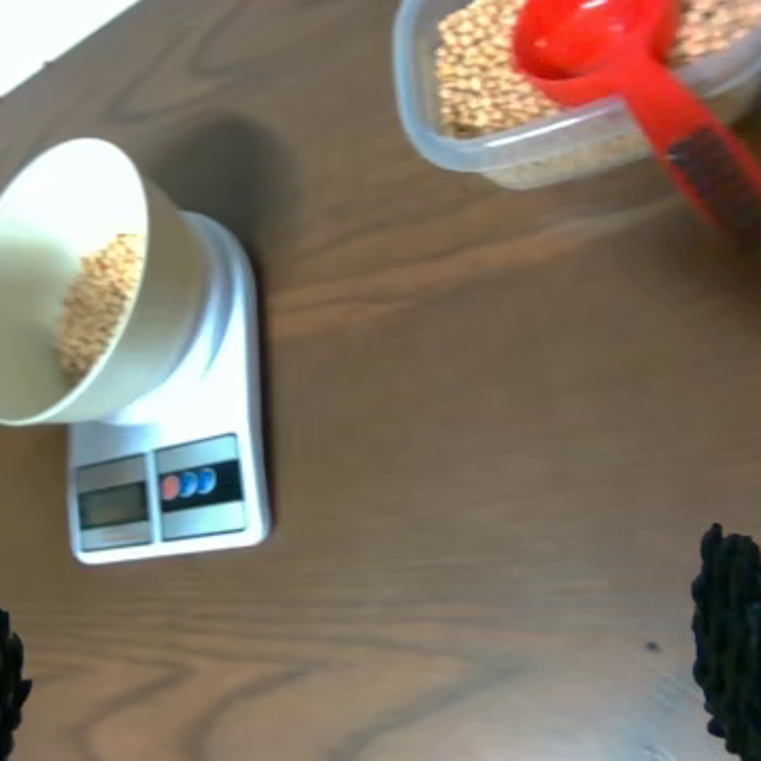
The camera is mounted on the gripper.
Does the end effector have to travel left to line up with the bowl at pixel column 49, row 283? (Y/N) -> Y
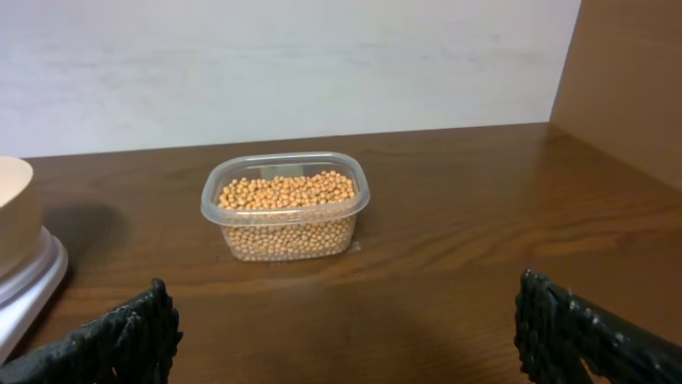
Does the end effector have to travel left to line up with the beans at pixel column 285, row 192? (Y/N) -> Y
